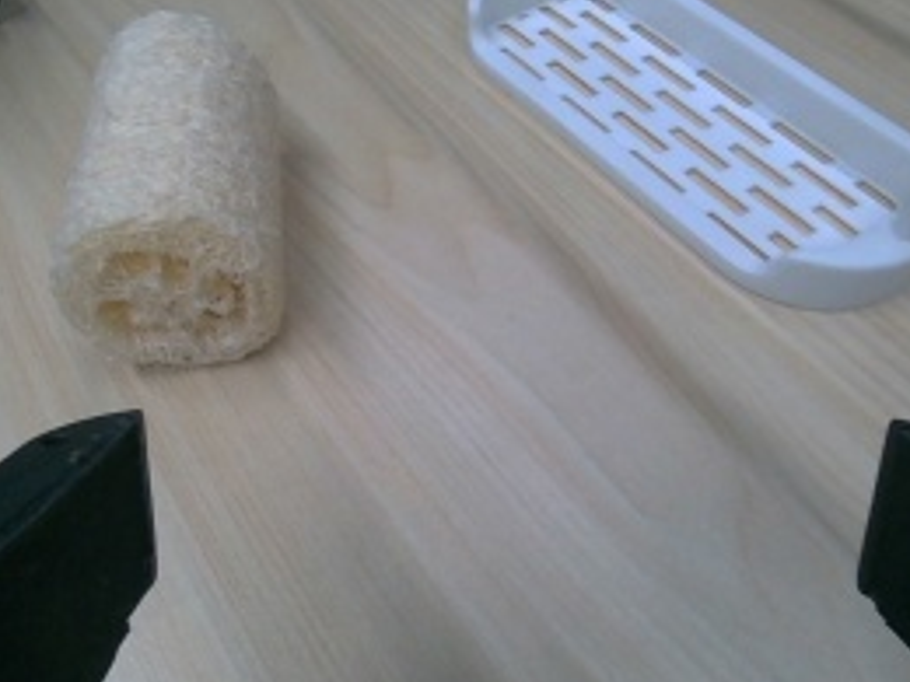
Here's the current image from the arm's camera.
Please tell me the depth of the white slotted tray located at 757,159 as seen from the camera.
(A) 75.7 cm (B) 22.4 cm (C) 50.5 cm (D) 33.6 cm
(B)
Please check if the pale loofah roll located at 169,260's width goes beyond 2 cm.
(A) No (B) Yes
(B)
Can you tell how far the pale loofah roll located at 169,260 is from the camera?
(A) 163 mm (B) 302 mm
(A)
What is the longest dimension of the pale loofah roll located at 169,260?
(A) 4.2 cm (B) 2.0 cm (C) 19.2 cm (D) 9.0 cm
(D)
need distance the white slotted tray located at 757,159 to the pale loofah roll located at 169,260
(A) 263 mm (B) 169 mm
(B)
